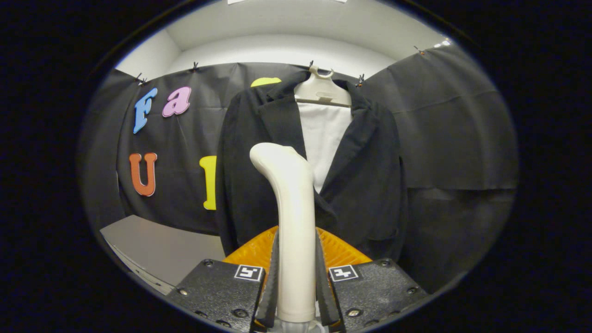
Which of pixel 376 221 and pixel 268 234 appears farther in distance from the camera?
pixel 376 221

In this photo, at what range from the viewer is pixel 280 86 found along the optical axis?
25.7cm

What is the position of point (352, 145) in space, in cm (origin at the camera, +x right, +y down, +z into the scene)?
(9.5, -4.8, 25.9)

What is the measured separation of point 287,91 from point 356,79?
953mm

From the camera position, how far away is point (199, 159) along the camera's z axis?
2.113 feet

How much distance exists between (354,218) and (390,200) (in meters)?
0.098

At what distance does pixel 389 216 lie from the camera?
0.267m

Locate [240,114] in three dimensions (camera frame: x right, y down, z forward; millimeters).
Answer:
(-116, -121, 256)

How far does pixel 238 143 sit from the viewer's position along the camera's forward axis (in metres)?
0.245

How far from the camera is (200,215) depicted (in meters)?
0.643

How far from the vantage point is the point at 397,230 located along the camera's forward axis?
267 millimetres

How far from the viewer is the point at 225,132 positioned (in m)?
0.256

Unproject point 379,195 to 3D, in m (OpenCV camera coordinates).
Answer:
(0.163, 0.062, 0.272)

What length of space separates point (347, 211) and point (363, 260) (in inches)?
7.46

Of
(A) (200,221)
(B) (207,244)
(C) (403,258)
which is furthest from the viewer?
(A) (200,221)

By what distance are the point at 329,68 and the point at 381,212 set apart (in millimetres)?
1082

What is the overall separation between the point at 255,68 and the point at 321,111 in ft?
2.575

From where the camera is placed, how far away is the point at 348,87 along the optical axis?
29.9 cm

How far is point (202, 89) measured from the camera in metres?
0.621

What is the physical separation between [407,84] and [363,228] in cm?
74.3

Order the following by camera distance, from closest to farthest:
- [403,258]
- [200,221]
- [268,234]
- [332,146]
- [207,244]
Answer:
[268,234], [332,146], [207,244], [403,258], [200,221]

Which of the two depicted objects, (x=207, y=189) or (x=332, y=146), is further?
(x=207, y=189)

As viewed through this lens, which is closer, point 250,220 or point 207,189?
point 250,220
